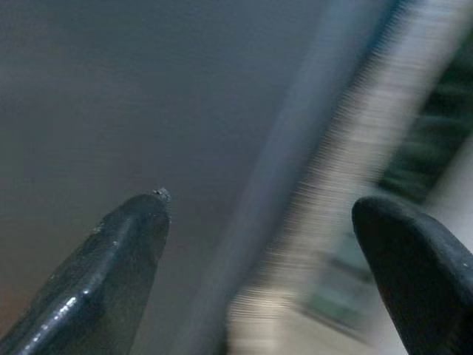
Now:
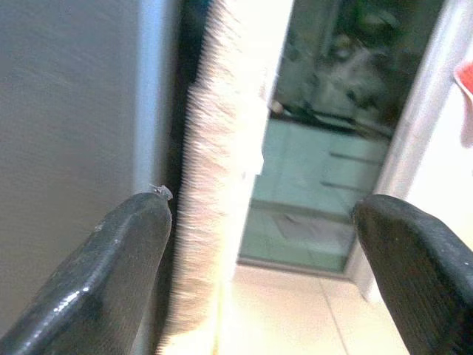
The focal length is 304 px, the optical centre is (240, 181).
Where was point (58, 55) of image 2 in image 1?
[286, 34]
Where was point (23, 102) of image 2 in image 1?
[245, 62]
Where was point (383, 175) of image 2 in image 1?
hidden
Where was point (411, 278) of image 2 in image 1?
on the gripper
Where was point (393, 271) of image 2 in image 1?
on the gripper
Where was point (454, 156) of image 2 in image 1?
out of view
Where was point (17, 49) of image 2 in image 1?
[260, 24]
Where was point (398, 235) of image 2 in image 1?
on the gripper
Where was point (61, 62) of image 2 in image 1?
[286, 40]
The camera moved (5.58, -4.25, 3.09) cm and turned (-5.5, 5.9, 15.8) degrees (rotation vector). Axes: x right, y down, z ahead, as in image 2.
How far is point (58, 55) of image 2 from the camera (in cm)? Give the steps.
Match in image 1: (286, 34)
Lens distortion: small
Without the rotation = (286, 34) rotated by (5.5, -5.9, -15.8) degrees = (209, -6)
Disparity in x = 209 − 58 = 151 px
Pixels from centre = 209 − 240 = -31 px
Depth = (focal length × move right − pixels from centre × move ahead) / disparity = (304 × 5.58 − (-31) × 3.09) / 151 = (1696.32 − (-95.79)) / 151 = 1792.11 / 151 = 11.9 cm
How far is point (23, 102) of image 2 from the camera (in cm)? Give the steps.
Match in image 1: (245, 62)
Lens distortion: small
Without the rotation = (245, 62) rotated by (5.5, -5.9, -15.8) degrees = (175, 34)
Disparity in x = 175 − 23 = 152 px
Pixels from centre = 175 − 240 = -65 px
Depth = (focal length × move right − pixels from centre × move ahead) / disparity = (304 × 5.58 − (-65) × 3.09) / 152 = (1696.32 − (-200.85)) / 152 = 1897.17 / 152 = 12.5 cm
